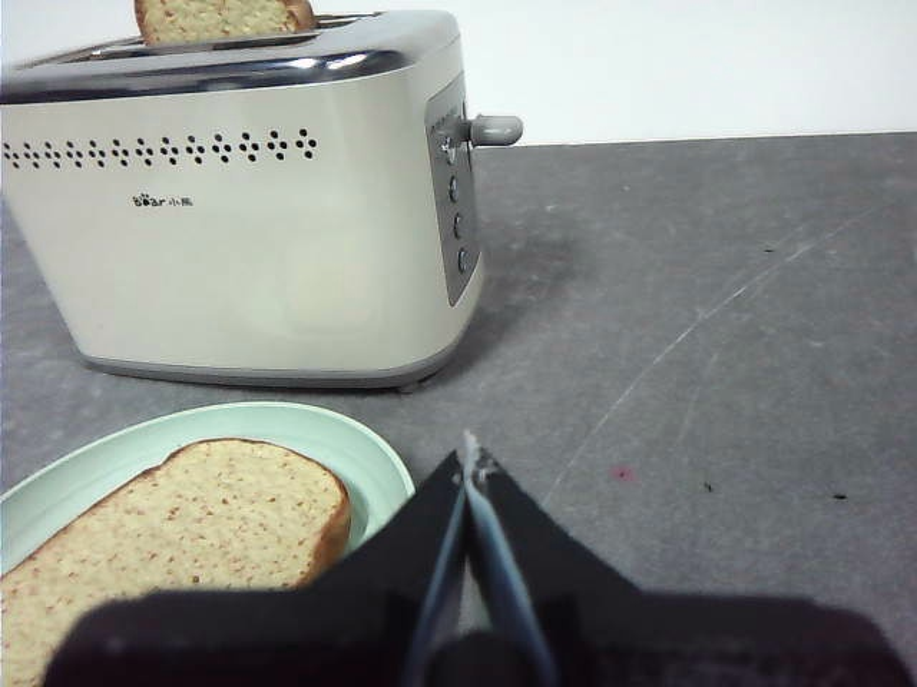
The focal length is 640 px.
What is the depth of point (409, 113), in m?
0.294
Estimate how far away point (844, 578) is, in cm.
24.3
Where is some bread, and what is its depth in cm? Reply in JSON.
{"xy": [171, 524], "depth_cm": 27.1}
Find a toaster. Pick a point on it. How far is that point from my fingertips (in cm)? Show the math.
Where the fingertips would meet: pixel (469, 465), depth ≈ 13.4 cm
Toaster: pixel (244, 229), depth ≈ 31.3 cm
Forward = object depth - fingertip depth = 31.3 - 13.4 = 17.9 cm
Right of the fingertips ≈ -10.9 cm
Down from the fingertips ≈ -8.0 cm
Straight-line distance = sqrt(forward^2 + right^2 + down^2) = sqrt(17.9^2 + (-10.9)^2 + (-8.0)^2) = 22.4 cm
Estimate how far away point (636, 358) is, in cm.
37.5
